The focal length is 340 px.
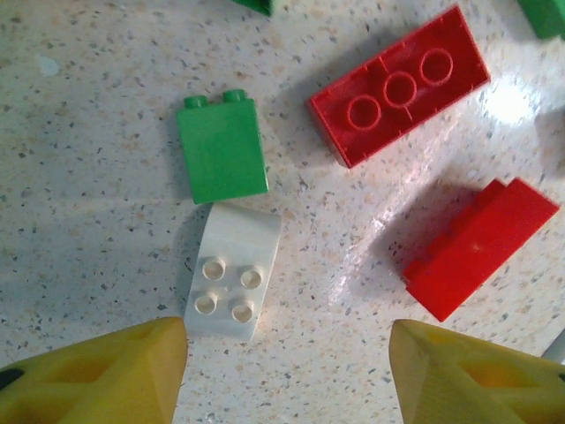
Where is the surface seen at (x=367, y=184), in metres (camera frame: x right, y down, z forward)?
(0.040, -0.013, 0.160)

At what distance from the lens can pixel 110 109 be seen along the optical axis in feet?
0.480

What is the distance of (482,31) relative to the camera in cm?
14.7

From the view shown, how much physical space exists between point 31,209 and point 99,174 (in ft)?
0.117

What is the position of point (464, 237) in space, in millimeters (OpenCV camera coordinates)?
(74, 10, 139)

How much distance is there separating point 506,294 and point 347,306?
83 mm

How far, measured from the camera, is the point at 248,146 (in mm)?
138

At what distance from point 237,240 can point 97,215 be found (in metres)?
0.068

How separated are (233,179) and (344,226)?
0.058 metres

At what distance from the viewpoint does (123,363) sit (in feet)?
0.216

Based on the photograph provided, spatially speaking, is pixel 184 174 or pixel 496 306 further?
pixel 496 306

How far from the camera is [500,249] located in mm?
134

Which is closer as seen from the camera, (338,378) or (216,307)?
(216,307)

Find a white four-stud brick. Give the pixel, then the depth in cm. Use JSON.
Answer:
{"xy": [231, 274], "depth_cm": 14.5}

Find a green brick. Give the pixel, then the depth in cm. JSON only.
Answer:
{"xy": [222, 149], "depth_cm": 13.8}

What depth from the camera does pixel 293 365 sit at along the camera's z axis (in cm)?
17.9

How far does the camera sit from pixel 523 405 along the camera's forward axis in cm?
5.6

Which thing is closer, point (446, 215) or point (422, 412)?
point (422, 412)

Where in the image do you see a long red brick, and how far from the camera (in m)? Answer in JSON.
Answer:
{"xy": [399, 85], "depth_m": 0.132}

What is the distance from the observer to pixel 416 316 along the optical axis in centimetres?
17.7
